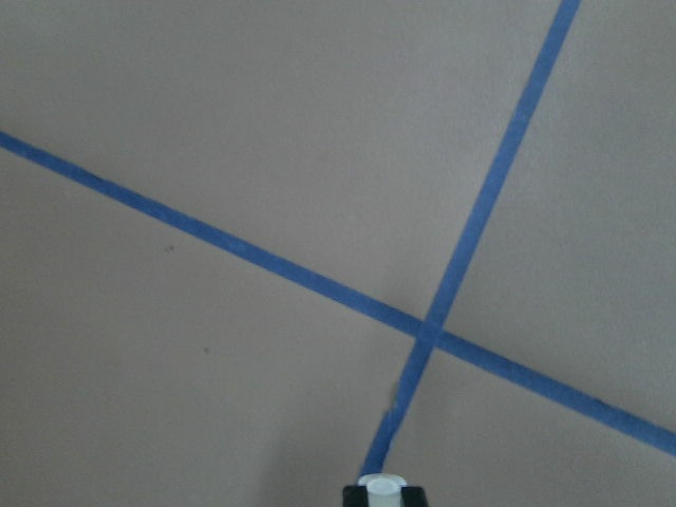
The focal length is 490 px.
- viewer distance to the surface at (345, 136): 29.1cm
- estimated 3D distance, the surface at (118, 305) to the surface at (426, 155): 20.2cm
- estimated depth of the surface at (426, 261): 26.7cm
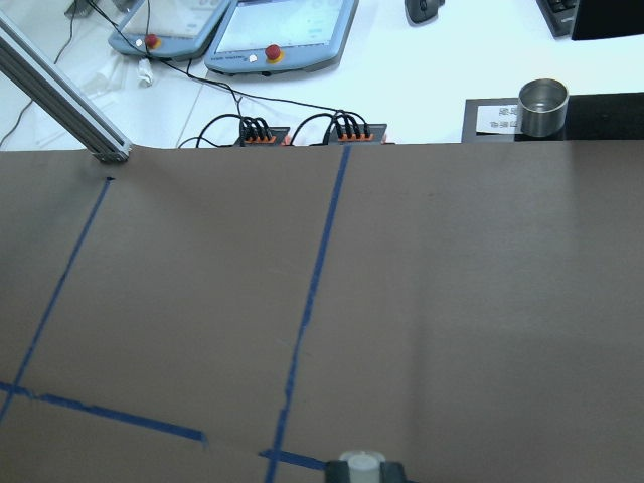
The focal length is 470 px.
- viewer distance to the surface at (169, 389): 55.5cm
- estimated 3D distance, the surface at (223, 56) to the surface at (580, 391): 85.0cm
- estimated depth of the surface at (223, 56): 94.5cm
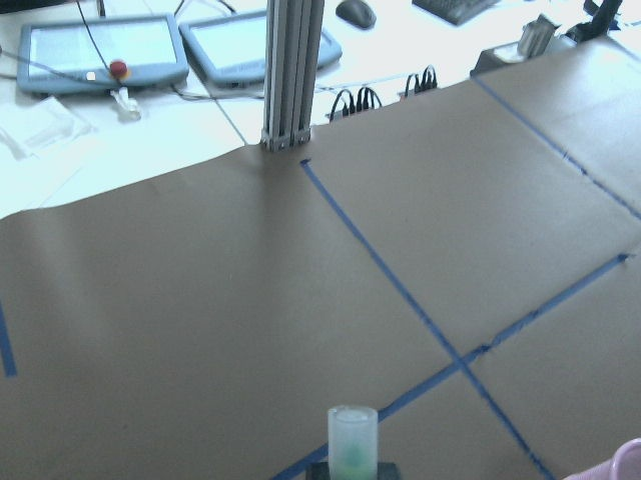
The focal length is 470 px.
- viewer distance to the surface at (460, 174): 69.6cm
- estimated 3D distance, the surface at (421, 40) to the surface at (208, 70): 52.9cm
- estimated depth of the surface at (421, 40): 111.9cm
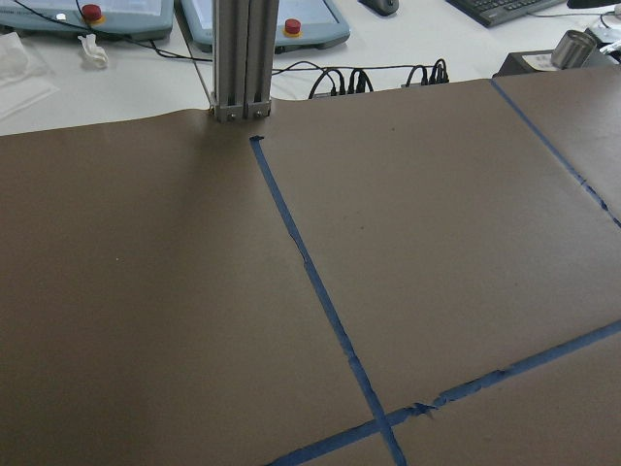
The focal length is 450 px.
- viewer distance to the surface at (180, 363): 36.9cm
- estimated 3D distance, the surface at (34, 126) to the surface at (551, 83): 78.5cm
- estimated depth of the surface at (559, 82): 73.2cm
